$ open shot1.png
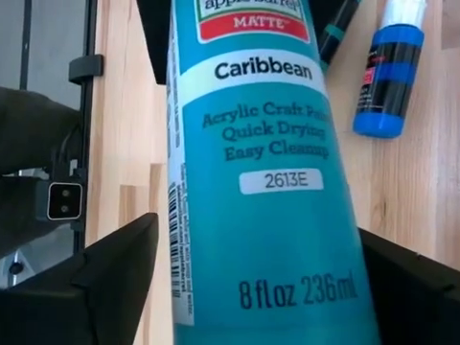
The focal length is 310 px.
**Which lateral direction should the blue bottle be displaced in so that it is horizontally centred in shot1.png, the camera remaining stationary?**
Left

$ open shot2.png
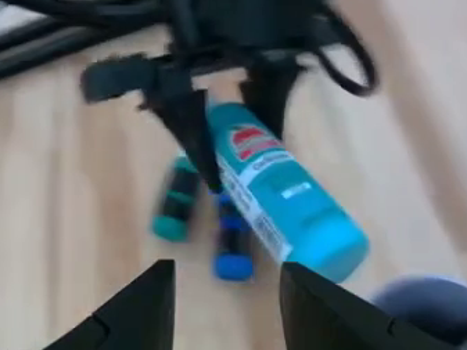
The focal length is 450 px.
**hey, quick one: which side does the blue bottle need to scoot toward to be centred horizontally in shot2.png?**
Left

